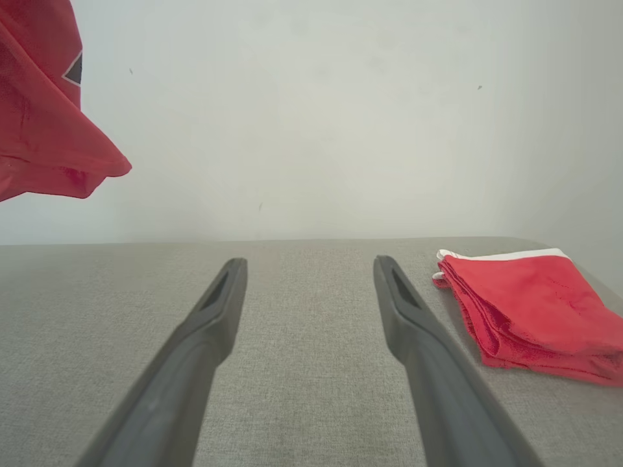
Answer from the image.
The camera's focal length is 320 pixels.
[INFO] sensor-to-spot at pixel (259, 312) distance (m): 0.317
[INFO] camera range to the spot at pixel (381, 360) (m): 0.257
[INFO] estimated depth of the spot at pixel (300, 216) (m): 0.620
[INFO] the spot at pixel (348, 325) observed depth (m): 0.296
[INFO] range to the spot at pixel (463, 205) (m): 0.587
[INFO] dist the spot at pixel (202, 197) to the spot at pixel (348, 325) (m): 0.433
